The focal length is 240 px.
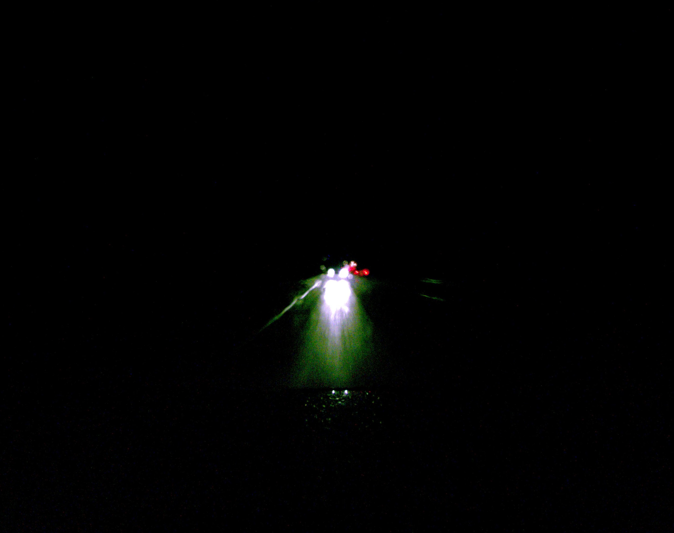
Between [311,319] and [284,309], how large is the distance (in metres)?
1.69

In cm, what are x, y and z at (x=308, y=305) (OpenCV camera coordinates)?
(-131, 157, 1036)

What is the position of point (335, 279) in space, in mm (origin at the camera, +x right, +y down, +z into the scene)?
(-418, 1372, 31240)

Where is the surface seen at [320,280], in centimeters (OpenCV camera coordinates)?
(-191, 126, 2586)

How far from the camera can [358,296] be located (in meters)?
12.8

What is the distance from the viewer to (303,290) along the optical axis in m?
14.8

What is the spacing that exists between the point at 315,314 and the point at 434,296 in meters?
8.21

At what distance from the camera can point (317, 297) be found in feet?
43.3

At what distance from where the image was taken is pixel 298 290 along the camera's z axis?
1471cm

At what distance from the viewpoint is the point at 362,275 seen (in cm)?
3469

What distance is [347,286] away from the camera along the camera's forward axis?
19.3 meters

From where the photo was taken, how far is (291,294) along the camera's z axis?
40.7ft

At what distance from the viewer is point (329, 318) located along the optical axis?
7.81 meters

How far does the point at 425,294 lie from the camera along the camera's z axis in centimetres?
1383
